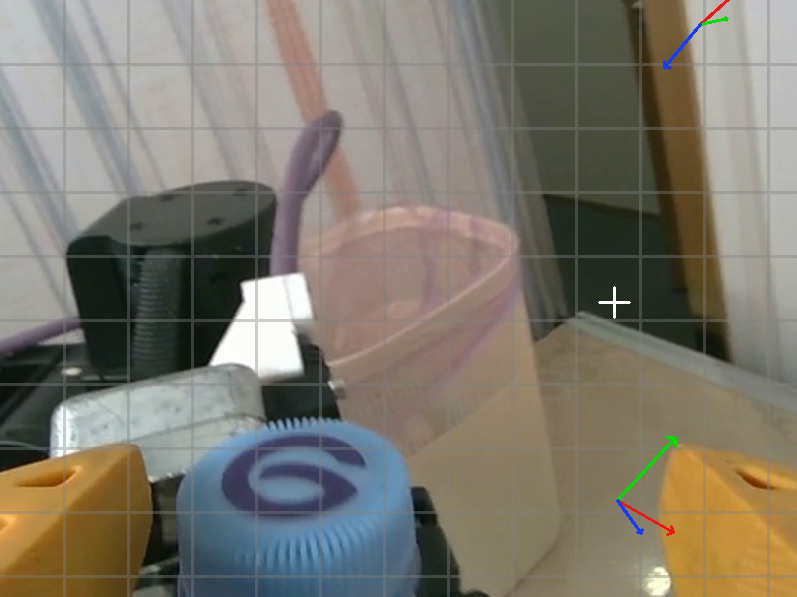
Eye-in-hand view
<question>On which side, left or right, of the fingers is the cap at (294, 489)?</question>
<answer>Left.</answer>
